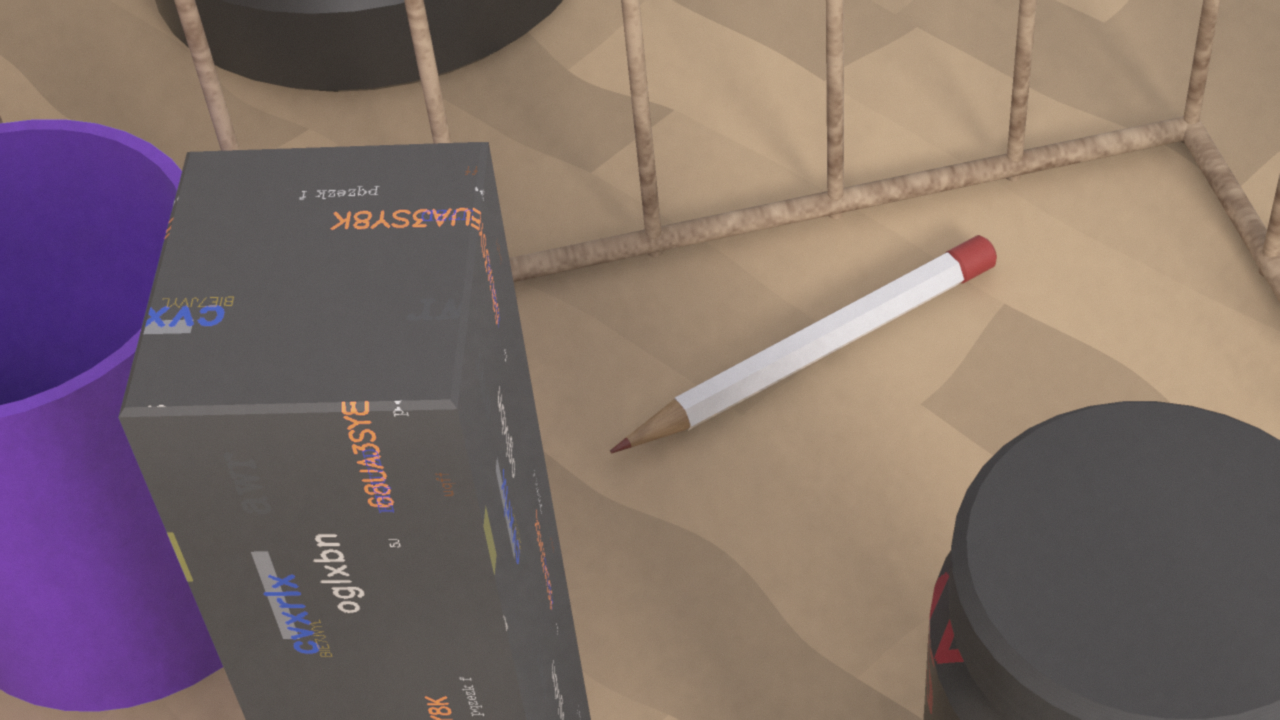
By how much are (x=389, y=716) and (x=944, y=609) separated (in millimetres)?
81

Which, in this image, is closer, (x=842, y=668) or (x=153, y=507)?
(x=153, y=507)

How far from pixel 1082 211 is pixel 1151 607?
25.6 centimetres

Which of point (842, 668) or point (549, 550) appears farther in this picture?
point (842, 668)

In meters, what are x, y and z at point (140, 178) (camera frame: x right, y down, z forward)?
(-0.102, -0.037, 0.416)

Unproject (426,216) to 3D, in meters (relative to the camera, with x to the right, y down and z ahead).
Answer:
(-0.027, -0.018, 0.253)

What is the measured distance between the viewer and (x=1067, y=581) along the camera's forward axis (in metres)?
0.275

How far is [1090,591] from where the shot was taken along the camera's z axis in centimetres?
27.4

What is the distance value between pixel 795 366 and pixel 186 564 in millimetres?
241

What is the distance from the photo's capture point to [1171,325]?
1.596 feet

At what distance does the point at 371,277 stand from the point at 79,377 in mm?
141

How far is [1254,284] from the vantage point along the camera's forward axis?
1.618ft

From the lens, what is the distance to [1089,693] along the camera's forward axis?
10.38 inches

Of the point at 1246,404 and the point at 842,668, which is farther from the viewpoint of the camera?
the point at 1246,404

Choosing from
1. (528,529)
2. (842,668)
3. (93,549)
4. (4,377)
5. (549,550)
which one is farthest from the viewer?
(4,377)

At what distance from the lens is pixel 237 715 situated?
434 millimetres

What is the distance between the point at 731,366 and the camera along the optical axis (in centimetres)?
48.8

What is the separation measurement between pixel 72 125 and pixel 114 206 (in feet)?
0.070

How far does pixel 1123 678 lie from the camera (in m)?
0.265

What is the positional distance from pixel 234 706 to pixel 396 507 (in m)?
0.204

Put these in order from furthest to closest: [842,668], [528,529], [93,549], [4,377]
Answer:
1. [4,377]
2. [842,668]
3. [93,549]
4. [528,529]

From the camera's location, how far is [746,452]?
18.54 inches

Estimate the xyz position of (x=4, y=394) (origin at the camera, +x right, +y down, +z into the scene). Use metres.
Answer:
(-0.145, 0.008, 0.463)
